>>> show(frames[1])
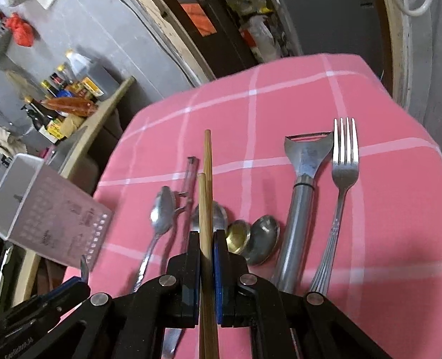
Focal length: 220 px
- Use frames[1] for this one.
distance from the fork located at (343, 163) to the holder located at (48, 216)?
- 32.4 cm.
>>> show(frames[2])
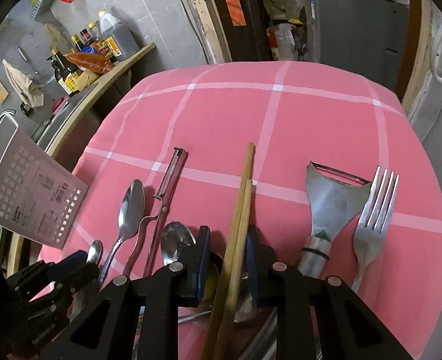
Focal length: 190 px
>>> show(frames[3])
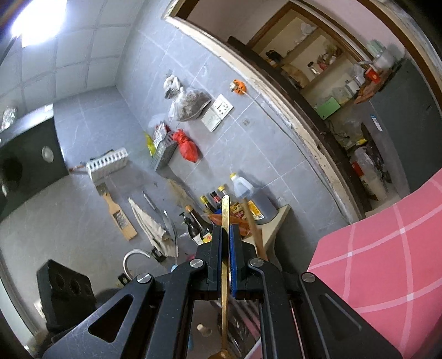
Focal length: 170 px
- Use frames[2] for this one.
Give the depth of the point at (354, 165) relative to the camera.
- 10.9 cm.
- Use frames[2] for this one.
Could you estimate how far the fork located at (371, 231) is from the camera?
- 8.6 cm.
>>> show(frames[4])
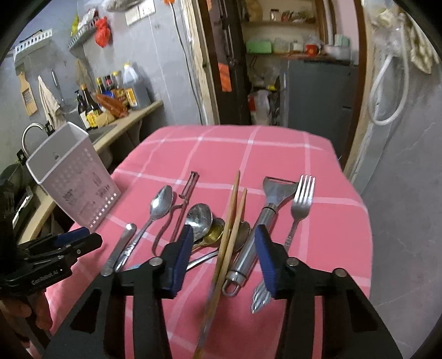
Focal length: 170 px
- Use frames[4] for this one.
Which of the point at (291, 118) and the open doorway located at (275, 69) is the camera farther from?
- The open doorway located at (275, 69).
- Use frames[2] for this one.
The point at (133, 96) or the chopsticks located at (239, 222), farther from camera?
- The point at (133, 96).
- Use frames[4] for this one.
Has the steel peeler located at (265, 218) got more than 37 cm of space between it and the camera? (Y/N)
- N.
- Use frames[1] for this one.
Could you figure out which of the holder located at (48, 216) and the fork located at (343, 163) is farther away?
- The holder.
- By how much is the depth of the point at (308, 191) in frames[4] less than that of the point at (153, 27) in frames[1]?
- 33.1 cm.
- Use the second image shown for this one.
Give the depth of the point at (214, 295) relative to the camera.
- 10.1 cm.
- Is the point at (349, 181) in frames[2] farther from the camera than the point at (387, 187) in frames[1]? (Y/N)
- N.
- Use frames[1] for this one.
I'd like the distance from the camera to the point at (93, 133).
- 55.9 cm.
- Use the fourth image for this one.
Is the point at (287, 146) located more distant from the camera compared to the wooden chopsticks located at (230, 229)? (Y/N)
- Y.
